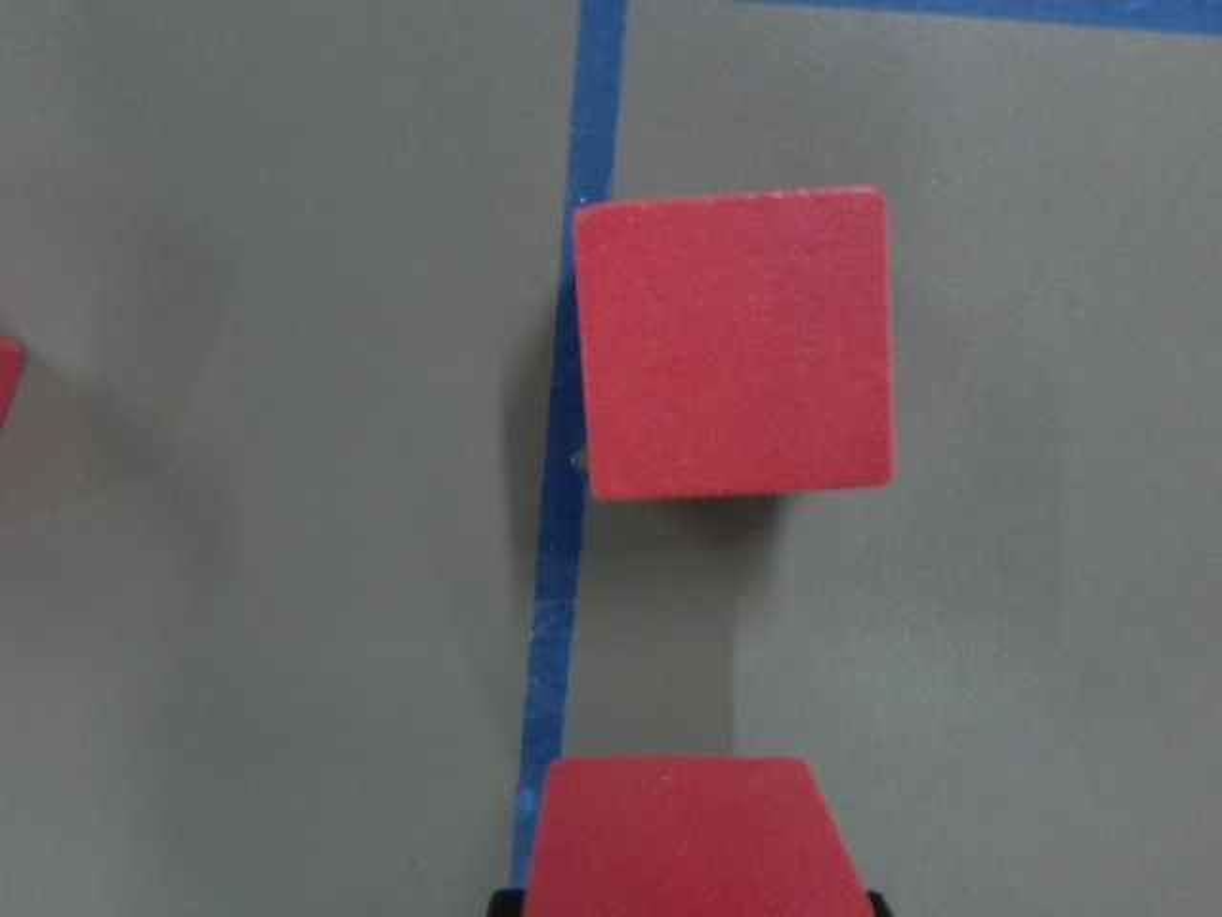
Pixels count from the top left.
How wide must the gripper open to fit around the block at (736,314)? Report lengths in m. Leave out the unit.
0.050

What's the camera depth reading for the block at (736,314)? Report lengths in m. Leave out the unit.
0.142

